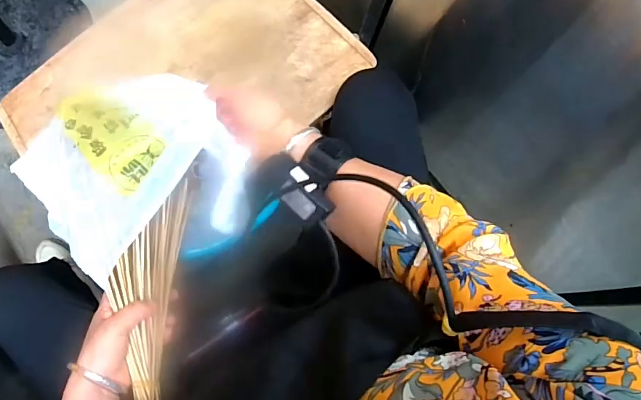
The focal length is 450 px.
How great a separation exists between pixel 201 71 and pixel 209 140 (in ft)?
0.657

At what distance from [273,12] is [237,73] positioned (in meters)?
0.115

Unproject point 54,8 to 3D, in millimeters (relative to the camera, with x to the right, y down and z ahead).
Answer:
(-670, -502, 931)

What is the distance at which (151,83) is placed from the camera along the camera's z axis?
0.501 metres

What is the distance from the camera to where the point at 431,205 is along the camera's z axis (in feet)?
1.192

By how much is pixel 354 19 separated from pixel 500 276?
544mm

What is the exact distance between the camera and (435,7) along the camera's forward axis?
2.063 feet

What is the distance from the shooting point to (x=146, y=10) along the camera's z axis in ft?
1.975

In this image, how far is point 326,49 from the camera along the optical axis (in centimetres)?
62.4

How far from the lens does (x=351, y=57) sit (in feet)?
2.066

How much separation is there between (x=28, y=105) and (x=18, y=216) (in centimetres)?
47.6

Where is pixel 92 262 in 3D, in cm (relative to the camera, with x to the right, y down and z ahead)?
(-23.5, 7.0, 42.4)

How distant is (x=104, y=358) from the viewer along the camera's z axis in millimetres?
380

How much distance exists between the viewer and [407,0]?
0.629 meters

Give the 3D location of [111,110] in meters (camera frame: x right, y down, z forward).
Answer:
(-0.226, -0.097, 0.443)

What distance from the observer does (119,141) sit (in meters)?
0.434
